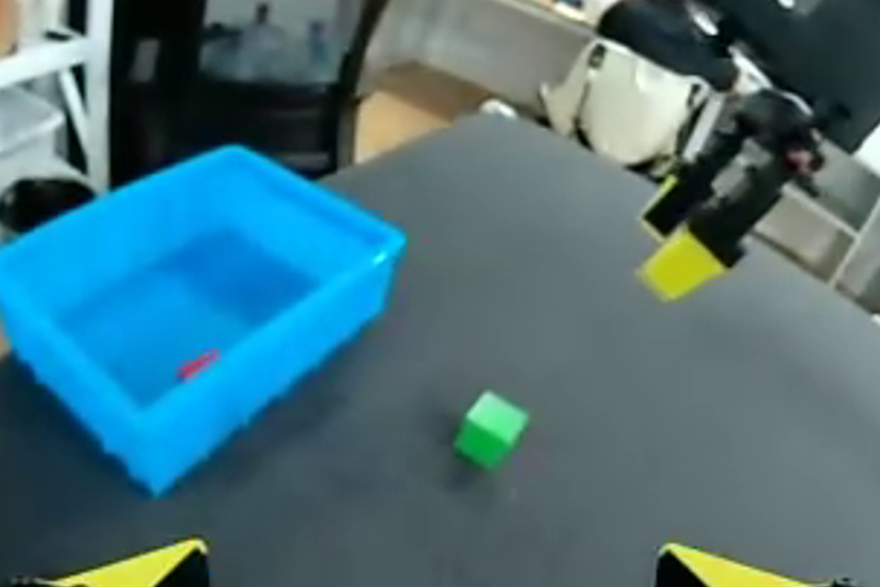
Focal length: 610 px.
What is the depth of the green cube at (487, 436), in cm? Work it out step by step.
Actual size ≈ 4.3 cm
Opposite edges: (474, 463), (506, 401)
Apparent size = sqrt((506 - 474)^2 + (463 - 401)^2) = 70 px
Depth = focal length * actual size / apparent size = 610 * 4.3 / 70 = 37.5 cm
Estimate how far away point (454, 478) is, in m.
0.359
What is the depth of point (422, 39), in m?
3.206
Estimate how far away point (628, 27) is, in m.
1.915
